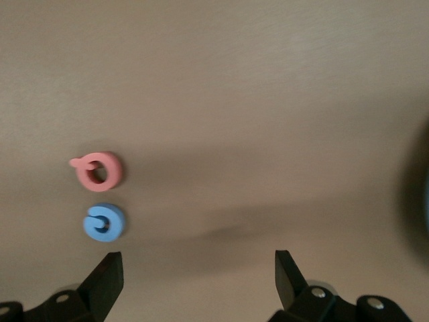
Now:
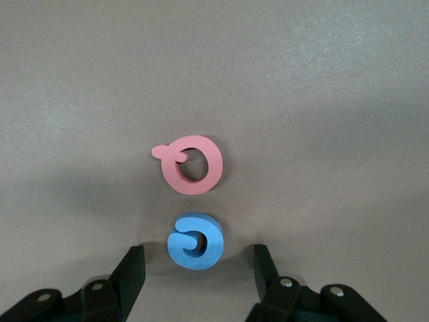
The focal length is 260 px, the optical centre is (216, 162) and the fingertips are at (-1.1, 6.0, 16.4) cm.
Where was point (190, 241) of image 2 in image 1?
[98, 222]
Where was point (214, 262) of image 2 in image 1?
[116, 236]
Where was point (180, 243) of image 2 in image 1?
[92, 223]
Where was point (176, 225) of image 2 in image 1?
[88, 211]
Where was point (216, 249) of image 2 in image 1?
[117, 227]
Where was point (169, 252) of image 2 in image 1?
[85, 230]
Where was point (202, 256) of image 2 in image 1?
[108, 232]
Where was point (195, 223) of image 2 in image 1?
[101, 210]
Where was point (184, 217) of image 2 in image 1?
[93, 206]
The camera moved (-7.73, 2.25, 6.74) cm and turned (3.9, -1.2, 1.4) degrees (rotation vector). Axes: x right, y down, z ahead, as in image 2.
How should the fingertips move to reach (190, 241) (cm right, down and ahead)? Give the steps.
Same point in image 1: (98, 222)
Lens distortion: small
Without the rotation = (98, 222) rotated by (-3.9, 1.2, -1.4) degrees = (104, 243)
Parallax in x = 104 − 190 = -86 px
Pixels from centre = 104 − 216 = -112 px
Depth = (focal length × move right − pixels from centre × move ahead) ÷ parallax = (260 × (-7.73) − (-112) × 6.74) ÷ (-86) = (-2009.8 − (-754.88)) ÷ (-86) = -1254.92 ÷ (-86) = 14.6 cm
Right of the camera = (x − centre x) × depth ÷ focal length = (190 − 216) × 14.6 ÷ 260 = -1.5 cm
Down from the camera = (y − centre y) × depth ÷ focal length = (241 − 162) × 14.6 ÷ 260 = 4.4 cm
Offset = (right, down, depth) − fingertips = (-1.5, 4.4, 14.6) − (-1.1, 6.0, 16.4) = (-0.4, -1.6, -1.8) cm
Is that point where the fingertips would close? maybe
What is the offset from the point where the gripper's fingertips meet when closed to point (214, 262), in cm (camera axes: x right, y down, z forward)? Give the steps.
Same point in image 1: (116, 236)
Lens distortion: small
Without the rotation = (116, 236) rotated by (-3.9, 1.2, -1.4) degrees = (122, 257)
Parallax in x = 122 − 214 = -92 px
Pixels from centre = 122 − 216 = -94 px
Depth = (focal length × move right − pixels from centre × move ahead) ÷ parallax = (260 × (-7.73) − (-94) × 6.74) ÷ (-92) = (-2009.8 − (-633.56)) ÷ (-92) = -1376.24 ÷ (-92) = 15.0 cm
Right of the camera = (x − centre x) × depth ÷ focal length = (214 − 216) × 15.0 ÷ 260 = -0.1 cm
Down from the camera = (y − centre y) × depth ÷ focal length = (262 − 162) × 15.0 ÷ 260 = 5.8 cm
Offset = (right, down, depth) − fingertips = (-0.1, 5.8, 15.0) − (-1.1, 6.0, 16.4) = (1.0, -0.2, -1.4) cm
Is that point where the fingertips would close? yes
